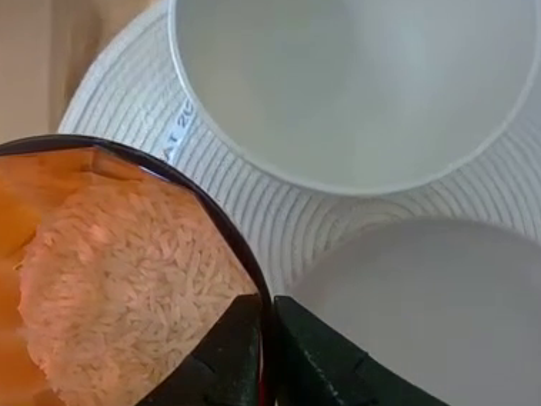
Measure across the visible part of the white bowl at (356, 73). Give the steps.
True size ≈ 13.6 cm
Opposite edges: (183, 84), (530, 84)
Size in the image = 530 − 183 = 347 px
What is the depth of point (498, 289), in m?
0.231
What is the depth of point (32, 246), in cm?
11.9
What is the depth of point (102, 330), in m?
0.115
